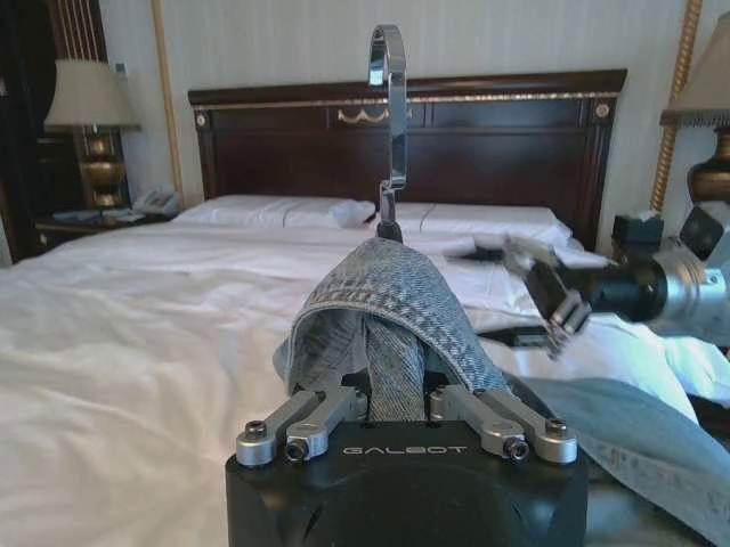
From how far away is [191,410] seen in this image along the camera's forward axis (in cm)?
60.5

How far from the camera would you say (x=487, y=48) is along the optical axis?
1.818 metres

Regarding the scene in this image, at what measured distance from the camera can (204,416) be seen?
0.596 metres

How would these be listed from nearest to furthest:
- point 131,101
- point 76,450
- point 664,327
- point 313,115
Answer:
1. point 664,327
2. point 76,450
3. point 313,115
4. point 131,101

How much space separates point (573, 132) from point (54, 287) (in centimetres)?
183.2

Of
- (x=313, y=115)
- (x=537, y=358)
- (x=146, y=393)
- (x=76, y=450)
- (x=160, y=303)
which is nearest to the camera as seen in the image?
(x=76, y=450)

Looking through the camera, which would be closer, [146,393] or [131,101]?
[146,393]

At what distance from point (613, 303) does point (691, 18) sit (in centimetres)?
174.5

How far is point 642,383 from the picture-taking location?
704mm

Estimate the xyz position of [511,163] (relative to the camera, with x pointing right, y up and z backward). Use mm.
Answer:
(601, 483, -1883)

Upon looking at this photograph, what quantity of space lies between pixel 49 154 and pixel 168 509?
3.501 meters

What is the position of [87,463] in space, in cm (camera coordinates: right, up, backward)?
(-31.3, -20.7, -49.7)

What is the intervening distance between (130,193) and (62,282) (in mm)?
1638

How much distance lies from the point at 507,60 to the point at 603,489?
1797 mm

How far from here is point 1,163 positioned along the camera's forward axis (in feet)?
9.689

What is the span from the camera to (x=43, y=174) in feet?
10.169

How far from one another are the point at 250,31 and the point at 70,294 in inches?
63.35

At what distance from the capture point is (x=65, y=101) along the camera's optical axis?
2143 millimetres

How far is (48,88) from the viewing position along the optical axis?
118.19 inches

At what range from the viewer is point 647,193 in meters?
1.766

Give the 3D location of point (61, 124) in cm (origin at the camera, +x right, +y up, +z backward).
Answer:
(-149.0, 74.7, -216.1)

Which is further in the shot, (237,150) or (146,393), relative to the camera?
(237,150)
